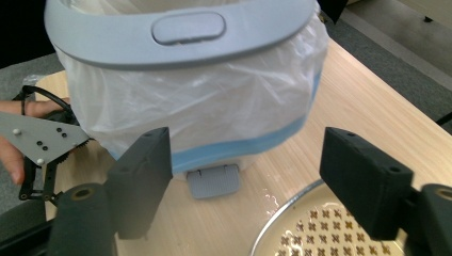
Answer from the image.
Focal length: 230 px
* **the plastic liner at column 187, row 107–the pedal at column 213, row 179 distance:** 18.4 cm
* **sensor-to-pedal distance:** 31.0 cm
* **the plastic liner camera range:** 14.6 cm
